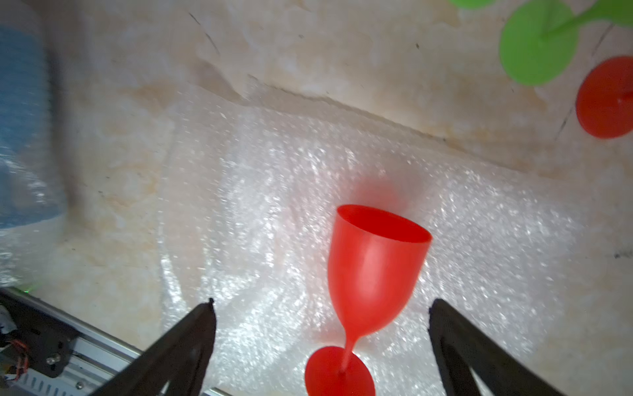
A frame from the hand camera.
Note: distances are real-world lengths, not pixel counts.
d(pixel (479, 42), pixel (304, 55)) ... 18.3 cm
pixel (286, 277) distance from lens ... 24.9 cm
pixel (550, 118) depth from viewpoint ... 23.8 cm
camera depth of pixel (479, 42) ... 23.0 cm
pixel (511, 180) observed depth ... 24.8 cm
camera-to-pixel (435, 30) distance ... 22.9 cm
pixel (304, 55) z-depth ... 23.5 cm
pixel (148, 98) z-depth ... 24.5 cm
